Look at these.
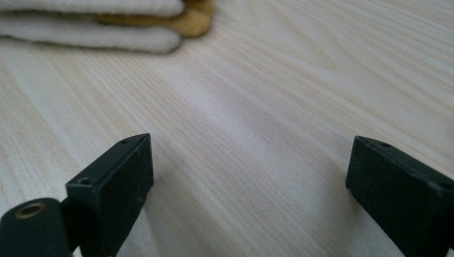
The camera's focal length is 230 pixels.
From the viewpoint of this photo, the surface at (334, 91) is 125 millimetres away.
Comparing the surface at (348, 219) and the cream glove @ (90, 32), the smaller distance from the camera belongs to the surface at (348, 219).
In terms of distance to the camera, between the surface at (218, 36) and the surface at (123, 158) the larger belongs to the surface at (218, 36).
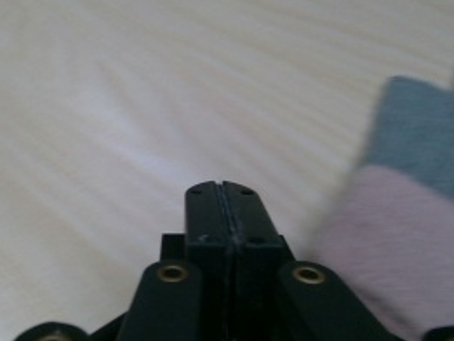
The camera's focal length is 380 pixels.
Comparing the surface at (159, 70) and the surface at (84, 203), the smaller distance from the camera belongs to the surface at (84, 203).
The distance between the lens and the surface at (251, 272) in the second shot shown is 74 millimetres.
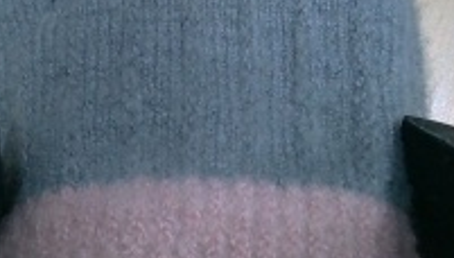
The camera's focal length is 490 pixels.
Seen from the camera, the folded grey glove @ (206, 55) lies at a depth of 98 millimetres.
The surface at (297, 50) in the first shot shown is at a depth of 139 millimetres.
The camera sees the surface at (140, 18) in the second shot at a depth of 209 millimetres.
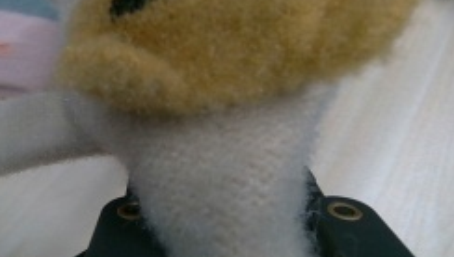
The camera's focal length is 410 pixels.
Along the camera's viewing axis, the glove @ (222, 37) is 66 millimetres out.
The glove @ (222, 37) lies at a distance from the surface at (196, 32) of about 4 millimetres.
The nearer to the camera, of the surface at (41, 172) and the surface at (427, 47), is the surface at (41, 172).
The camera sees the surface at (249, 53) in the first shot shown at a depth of 138 millimetres.
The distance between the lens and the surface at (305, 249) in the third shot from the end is 152 millimetres.
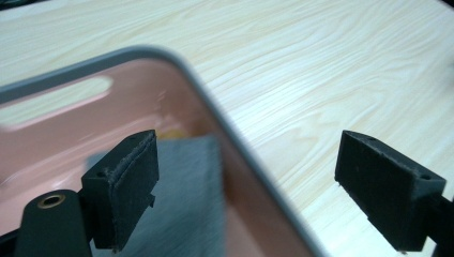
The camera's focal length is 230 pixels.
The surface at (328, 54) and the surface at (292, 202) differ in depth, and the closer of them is the surface at (292, 202).
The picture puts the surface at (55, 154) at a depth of 216 millimetres.
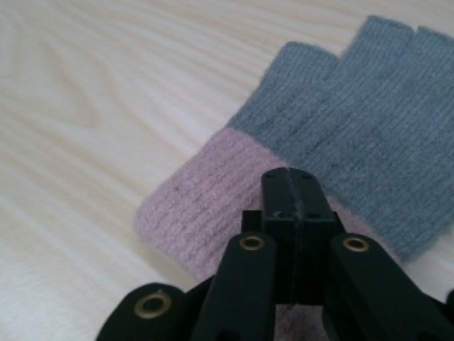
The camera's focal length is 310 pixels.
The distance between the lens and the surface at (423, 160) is 110 millimetres.
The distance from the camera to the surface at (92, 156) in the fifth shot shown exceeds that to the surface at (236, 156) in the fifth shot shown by 57 millimetres.
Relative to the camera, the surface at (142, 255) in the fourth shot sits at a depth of 66 millimetres.
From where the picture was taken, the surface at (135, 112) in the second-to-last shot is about 234 millimetres away.
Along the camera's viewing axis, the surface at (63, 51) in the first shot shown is 139 millimetres out.
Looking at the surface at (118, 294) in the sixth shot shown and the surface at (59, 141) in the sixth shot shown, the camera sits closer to the surface at (118, 294) in the sixth shot shown.
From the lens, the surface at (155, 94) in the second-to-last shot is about 224 millimetres away.
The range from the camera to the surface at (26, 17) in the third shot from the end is 240 millimetres.
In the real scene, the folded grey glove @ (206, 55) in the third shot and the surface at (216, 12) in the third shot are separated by 10 millimetres, point to point.
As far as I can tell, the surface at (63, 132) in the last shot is 152 millimetres from the camera.
